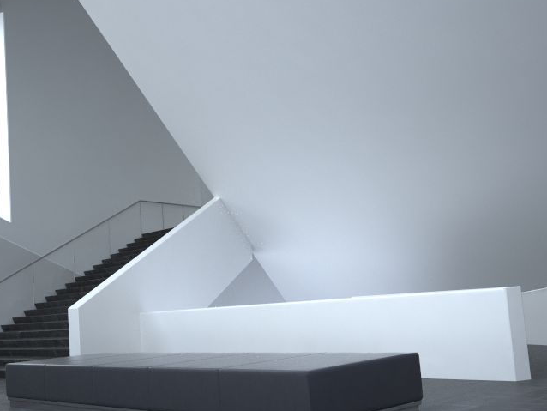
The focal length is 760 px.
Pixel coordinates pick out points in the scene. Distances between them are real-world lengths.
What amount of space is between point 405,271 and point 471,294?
6.71 meters

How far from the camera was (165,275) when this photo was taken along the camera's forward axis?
1585cm

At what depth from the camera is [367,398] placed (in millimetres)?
6529

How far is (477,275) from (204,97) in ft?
20.5

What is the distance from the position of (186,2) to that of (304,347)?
5898 mm

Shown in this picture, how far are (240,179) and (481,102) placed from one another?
7610mm

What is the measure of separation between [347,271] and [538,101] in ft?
28.6

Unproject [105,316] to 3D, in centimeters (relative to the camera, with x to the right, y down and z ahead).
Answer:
(-304, 201, 1382)

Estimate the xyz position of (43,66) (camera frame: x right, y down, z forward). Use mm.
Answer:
(-6665, -4021, 22058)

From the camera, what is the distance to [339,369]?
6346mm

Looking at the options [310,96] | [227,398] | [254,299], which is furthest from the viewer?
[254,299]

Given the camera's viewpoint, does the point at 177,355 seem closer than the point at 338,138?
Yes

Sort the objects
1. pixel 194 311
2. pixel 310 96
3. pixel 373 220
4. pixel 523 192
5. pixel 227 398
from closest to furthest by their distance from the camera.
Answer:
pixel 227 398, pixel 523 192, pixel 310 96, pixel 194 311, pixel 373 220

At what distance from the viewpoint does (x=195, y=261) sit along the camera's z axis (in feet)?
56.1

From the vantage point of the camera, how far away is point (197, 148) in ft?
55.8

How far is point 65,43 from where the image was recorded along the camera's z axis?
2295cm

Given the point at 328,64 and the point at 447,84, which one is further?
the point at 328,64

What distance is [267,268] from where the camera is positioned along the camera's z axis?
20.8 m

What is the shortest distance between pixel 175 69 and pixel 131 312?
186 inches

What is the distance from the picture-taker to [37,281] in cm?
2087

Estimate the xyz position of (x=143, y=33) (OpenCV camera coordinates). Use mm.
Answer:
(-2418, -3193, 14179)

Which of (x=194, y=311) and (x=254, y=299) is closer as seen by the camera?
(x=194, y=311)

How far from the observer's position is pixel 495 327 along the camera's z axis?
906 cm
